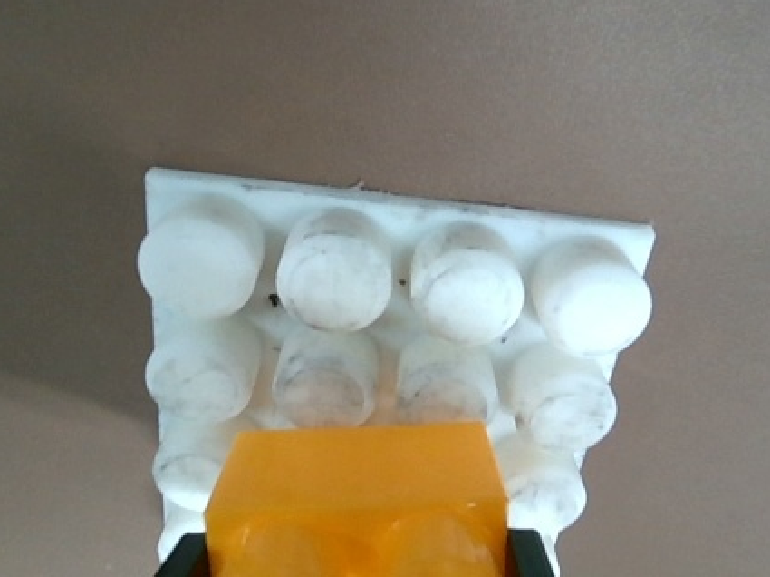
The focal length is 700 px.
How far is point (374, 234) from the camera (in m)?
0.172
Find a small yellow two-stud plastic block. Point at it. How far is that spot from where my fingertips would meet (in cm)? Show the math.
Where the fingertips would meet: at (361, 560), depth ≈ 16.4 cm
Small yellow two-stud plastic block: at (341, 530), depth ≈ 14.7 cm
Ahead = object depth − fingertip depth = 14.7 − 16.4 = -1.7 cm
Right of the fingertips ≈ -0.3 cm
Down from the fingertips ≈ -1.3 cm
Distance = √(ahead² + right² + down²) = √((-1.7)² + (-0.3)² + (-1.3)²) = 2.2 cm
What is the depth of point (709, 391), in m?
0.215
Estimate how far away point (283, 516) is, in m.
0.147
